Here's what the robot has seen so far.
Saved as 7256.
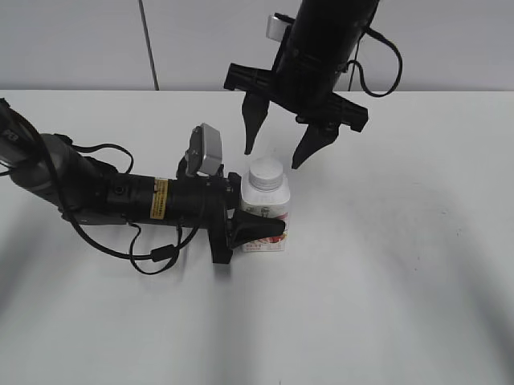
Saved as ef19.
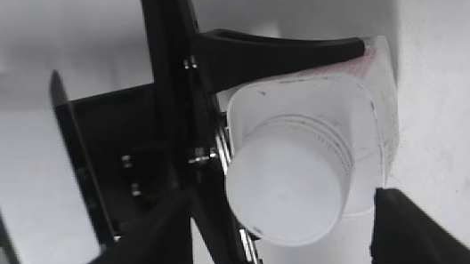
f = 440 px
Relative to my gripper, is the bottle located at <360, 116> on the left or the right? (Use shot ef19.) right
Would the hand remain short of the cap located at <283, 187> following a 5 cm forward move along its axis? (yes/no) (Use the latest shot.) No
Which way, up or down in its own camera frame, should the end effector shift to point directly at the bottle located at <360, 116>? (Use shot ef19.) up
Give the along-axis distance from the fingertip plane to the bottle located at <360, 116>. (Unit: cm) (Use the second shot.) 4.8
